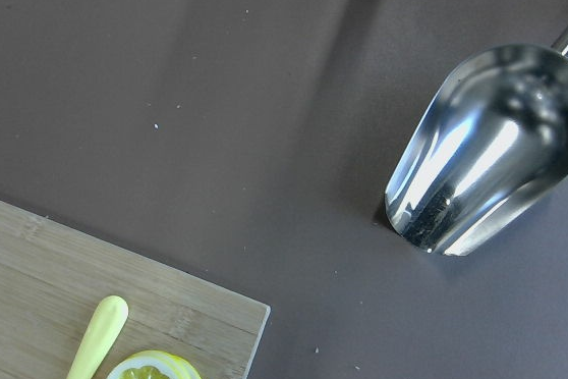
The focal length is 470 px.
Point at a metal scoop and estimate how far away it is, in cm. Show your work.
Pixel: (491, 146)
Endpoints: (445, 80), (543, 195)
Apparent span = √((543 - 445)² + (195 - 80)²) = 151 px
Physical span ≈ 9.5 cm
Distance = focal length · physical span / apparent span = 470 · 9.5 / 151 = 29.6 cm
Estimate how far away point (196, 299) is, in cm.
32.5
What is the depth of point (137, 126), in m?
0.372
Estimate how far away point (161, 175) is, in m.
0.361
